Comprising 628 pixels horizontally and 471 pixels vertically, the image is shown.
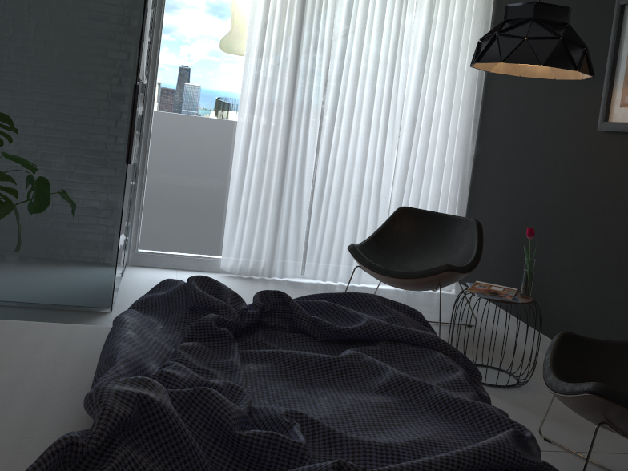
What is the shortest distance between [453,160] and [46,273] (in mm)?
3078

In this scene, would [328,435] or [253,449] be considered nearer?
[253,449]

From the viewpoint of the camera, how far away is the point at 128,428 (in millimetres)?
1225

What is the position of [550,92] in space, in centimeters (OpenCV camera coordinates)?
(149, -90, 439)

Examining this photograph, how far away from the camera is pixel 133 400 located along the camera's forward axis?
1.21 meters

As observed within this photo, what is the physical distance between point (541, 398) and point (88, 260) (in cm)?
246

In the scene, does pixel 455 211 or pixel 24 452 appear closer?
pixel 24 452

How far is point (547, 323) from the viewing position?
4257mm

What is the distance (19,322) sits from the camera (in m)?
2.27

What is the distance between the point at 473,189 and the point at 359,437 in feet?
13.6

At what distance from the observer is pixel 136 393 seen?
1.22m

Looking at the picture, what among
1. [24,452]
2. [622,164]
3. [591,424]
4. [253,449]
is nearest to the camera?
[253,449]

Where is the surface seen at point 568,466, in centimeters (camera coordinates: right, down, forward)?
(97, 88, 278)

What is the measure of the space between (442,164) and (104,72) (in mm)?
2672

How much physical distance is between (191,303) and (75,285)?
208 cm

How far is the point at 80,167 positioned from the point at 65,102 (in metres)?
0.36

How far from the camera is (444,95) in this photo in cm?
535

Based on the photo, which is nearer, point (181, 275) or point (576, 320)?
point (576, 320)

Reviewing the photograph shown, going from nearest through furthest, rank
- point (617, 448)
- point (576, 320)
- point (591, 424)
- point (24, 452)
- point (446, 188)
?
point (24, 452)
point (617, 448)
point (591, 424)
point (576, 320)
point (446, 188)

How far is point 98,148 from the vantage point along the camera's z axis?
3820 mm

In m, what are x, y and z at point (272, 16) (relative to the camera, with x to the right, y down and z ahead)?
(-0.30, -1.57, 4.95)

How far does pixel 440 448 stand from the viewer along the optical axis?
153 centimetres

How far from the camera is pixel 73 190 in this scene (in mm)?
3836
